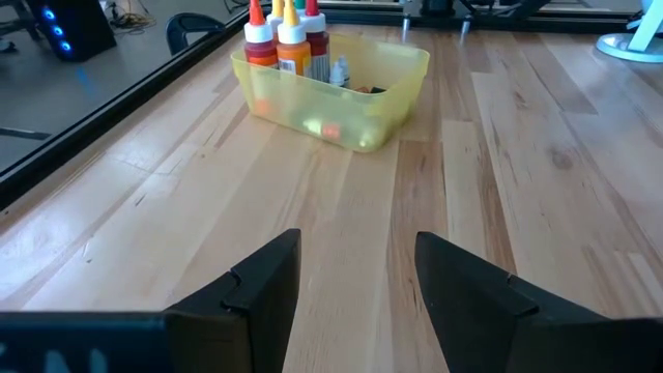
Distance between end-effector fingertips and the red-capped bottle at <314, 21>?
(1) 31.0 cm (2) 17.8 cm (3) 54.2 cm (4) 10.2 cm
1
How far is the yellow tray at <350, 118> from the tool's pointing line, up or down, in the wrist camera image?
Up: 1.1 cm.
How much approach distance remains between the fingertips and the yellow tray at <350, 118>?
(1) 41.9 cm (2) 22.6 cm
2
